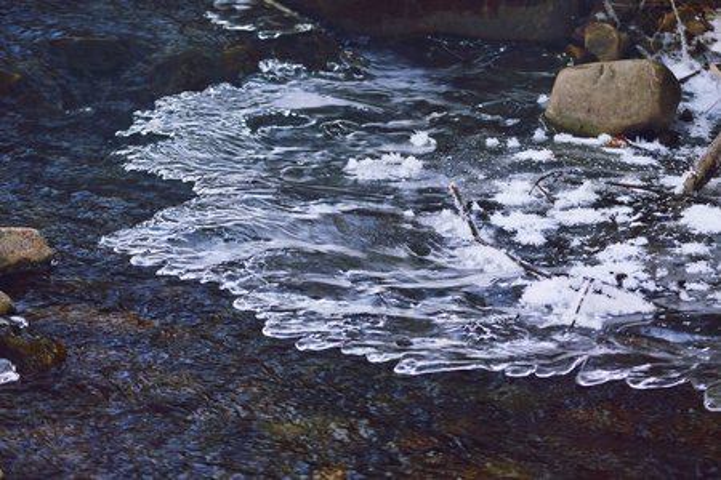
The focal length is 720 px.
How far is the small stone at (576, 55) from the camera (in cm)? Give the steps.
Opposite edges: (569, 43), (585, 63)
Actual size ≈ 34.0 cm
Apparent size = √((585 − 569)² + (63 − 43)²) = 26 px
Distance = focal length × actual size ÷ apparent size = 720 × 34.0 ÷ 26 = 941.5 cm
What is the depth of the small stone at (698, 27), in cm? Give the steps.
Opposite edges: (685, 28), (709, 28)
Actual size ≈ 32.2 cm
Apparent size = 709 − 685 = 24 px
Distance = focal length × actual size ÷ apparent size = 720 × 32.2 ÷ 24 = 966.0 cm
